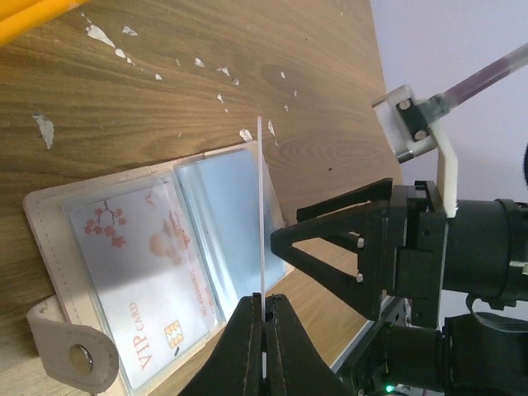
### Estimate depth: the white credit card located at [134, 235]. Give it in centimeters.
15.4 centimeters

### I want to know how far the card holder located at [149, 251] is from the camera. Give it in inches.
6.2 inches

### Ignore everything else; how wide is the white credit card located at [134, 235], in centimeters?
5.4 centimeters

